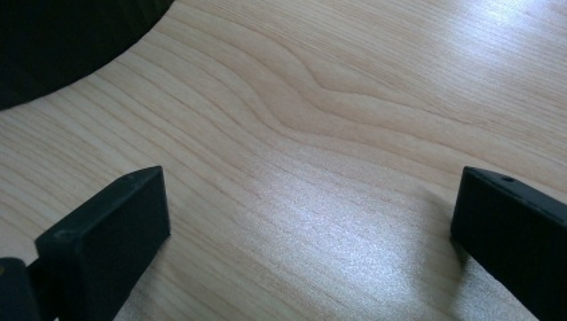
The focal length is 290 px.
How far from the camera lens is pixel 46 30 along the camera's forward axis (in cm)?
10.5

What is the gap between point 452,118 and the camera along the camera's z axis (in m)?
0.12

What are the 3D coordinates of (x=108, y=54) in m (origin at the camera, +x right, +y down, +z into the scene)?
(-0.077, -0.047, 0.127)

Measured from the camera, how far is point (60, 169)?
10.7cm

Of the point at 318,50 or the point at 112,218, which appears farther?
the point at 318,50

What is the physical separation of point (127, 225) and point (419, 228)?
87mm

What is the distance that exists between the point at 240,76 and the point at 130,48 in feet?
0.18

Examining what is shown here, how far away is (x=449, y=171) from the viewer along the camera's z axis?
0.11 metres

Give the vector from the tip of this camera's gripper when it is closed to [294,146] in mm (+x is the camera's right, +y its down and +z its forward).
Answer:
(-4, -12, -2)

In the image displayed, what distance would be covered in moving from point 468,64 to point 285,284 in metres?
0.12

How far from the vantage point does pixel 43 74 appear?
0.376ft

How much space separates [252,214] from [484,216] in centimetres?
6.7

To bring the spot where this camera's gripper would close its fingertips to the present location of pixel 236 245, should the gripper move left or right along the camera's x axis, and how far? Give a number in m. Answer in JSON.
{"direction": "left", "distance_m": 0.024}

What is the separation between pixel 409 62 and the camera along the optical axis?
12.8 centimetres

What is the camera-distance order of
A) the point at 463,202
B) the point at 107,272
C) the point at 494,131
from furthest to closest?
1. the point at 494,131
2. the point at 463,202
3. the point at 107,272

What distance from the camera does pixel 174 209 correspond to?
3.96 inches

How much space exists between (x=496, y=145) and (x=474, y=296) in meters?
0.06

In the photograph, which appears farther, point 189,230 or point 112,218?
point 189,230

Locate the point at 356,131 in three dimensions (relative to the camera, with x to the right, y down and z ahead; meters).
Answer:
(0.029, -0.011, 0.113)

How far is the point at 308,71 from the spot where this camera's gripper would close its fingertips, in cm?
4.7

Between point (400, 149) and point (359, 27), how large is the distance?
6.6 cm

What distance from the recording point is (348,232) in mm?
97

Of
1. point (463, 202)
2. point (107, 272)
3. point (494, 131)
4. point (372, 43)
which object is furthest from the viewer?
point (372, 43)

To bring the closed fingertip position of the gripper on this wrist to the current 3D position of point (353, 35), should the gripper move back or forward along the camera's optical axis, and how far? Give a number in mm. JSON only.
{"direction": "forward", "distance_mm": 23}

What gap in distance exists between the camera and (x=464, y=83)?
0.404 feet

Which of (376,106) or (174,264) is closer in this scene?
(174,264)

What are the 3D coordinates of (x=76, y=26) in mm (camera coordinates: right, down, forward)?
(-79, -52, 111)
